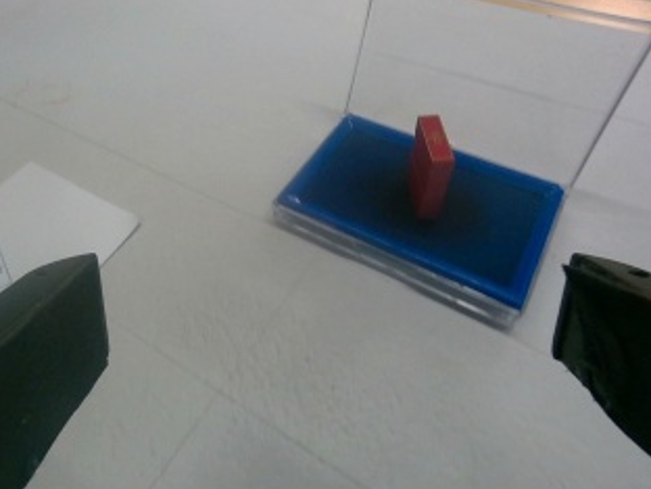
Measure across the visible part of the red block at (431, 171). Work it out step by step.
Real size ≈ 5.1 cm
Endpoints: (431, 115), (431, 218)
Apparent size = 218 - 115 = 103 px
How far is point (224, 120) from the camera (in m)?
0.321
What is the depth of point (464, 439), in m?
0.189
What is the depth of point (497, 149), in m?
0.285
